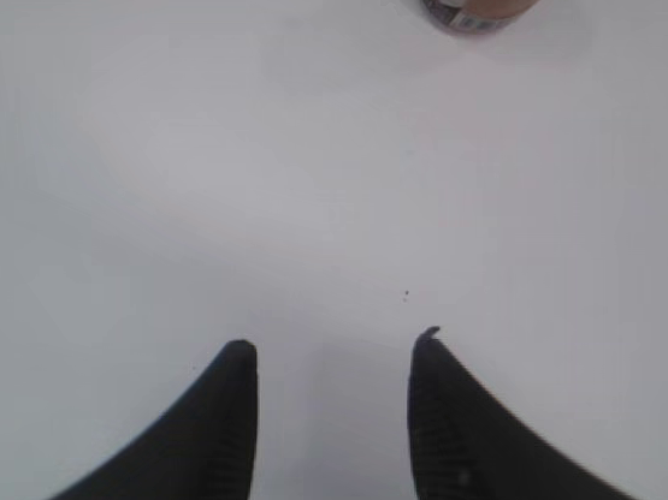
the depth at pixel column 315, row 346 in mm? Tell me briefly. About 273 mm.
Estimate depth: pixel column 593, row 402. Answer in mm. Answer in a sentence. The camera is 287 mm from pixel column 593, row 402.
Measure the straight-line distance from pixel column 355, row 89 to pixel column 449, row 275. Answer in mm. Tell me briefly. roughly 98 mm
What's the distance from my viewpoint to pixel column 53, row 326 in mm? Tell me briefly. Estimated at 261 mm.
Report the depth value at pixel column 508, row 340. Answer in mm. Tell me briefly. Maybe 283 mm.
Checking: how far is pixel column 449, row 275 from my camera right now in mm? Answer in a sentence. I'd estimate 279 mm.
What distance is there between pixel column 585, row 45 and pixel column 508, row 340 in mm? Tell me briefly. Roughly 146 mm in a straight line.
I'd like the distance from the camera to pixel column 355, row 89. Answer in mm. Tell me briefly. 274 mm, roughly.
